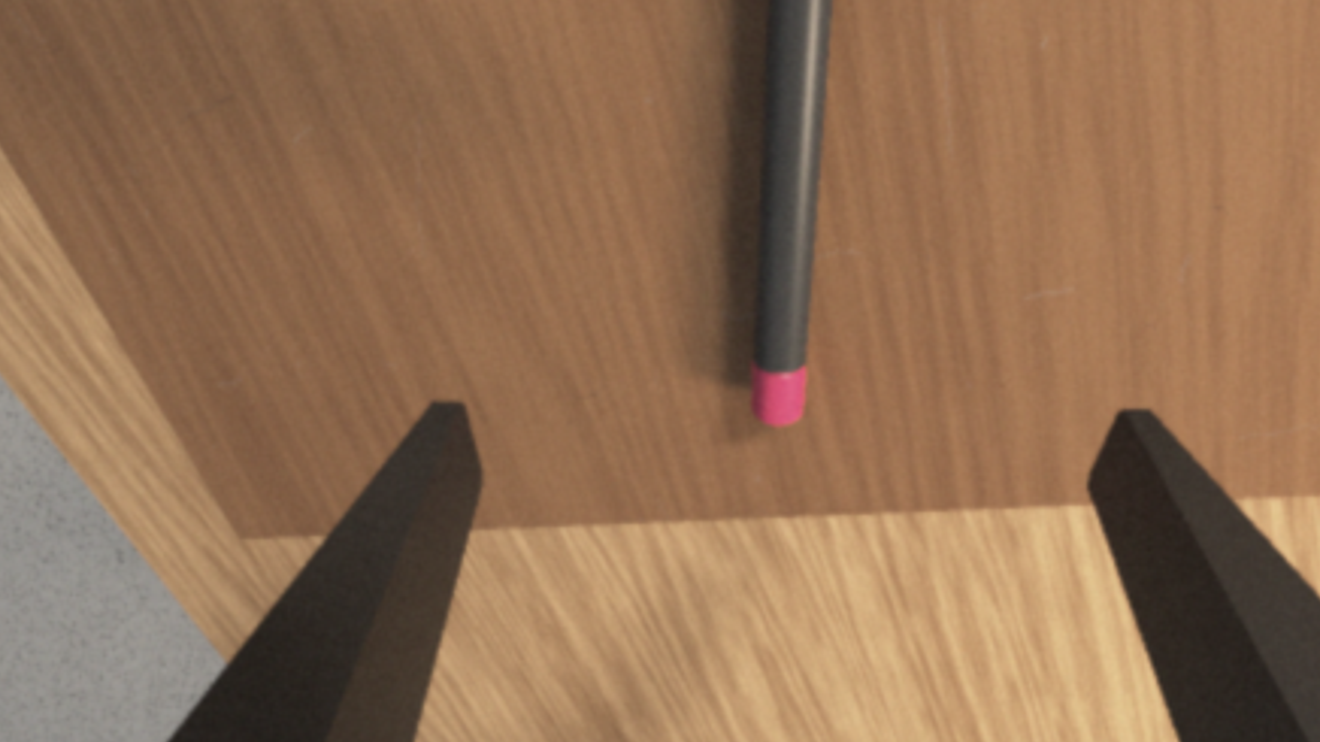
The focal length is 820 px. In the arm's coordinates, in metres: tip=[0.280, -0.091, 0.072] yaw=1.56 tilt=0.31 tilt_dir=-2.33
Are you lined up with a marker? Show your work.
Marker: pixel (797, 62)
Going straight down, the gripper lands at: (849, 231)
Offset right in the picture ≈ -0.011 m
Offset up in the picture ≈ 0.039 m
Picture right, in the arm's axes = (cos(yaw), sin(yaw)) = (cos(1.56), sin(1.56)) = (0.011, 1.000)
Picture up, in the arm's axes = (-sin(yaw), cos(yaw)) = (-1.000, 0.011)
Move = offset right × picture right + offset up × picture up = -0.011 × (0.011, 1.000) + 0.039 × (-1.000, 0.011) = (-0.039, -0.011) m
New position = tip + move = (0.280, -0.091) + (-0.039, -0.011) = (0.241, -0.102) m
Distance to move = √((-0.039)² + (-0.011)²) = 0.041 m
Lined up (within 0.02 m)? 0.041 ≥ 0.02, so no
